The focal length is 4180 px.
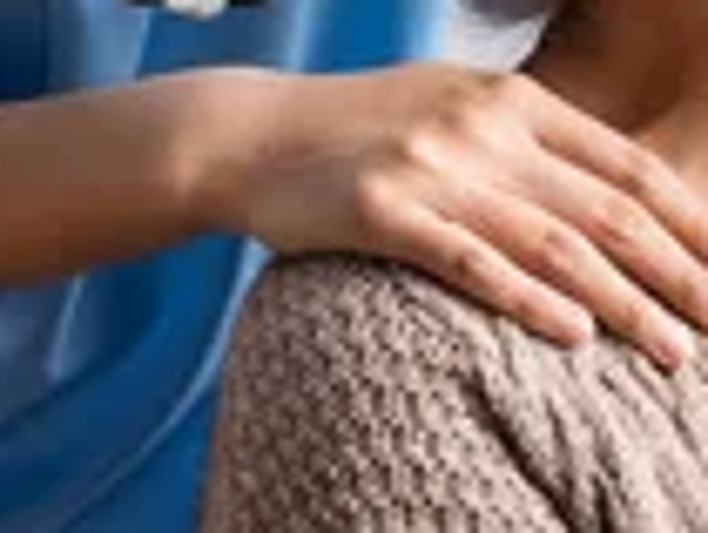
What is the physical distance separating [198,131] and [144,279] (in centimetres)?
20

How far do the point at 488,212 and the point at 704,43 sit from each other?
17 centimetres

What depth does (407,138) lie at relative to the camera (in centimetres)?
122

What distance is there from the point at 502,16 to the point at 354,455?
0.25m

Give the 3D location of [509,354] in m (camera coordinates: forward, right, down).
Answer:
(1.23, 0.04, 0.03)

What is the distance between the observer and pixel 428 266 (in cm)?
122

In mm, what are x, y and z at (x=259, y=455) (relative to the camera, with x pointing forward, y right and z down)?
(1221, -27, 54)

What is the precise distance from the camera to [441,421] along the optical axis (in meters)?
1.21

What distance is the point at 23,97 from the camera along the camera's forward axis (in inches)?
54.7

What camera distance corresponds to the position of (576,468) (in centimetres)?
122

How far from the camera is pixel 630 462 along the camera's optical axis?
1.23 meters

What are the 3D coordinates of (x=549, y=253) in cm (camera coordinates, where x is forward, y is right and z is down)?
(123, 6, 0)

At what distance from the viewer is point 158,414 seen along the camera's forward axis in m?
1.43

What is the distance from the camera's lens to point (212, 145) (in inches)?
48.2

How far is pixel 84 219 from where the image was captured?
1235 millimetres
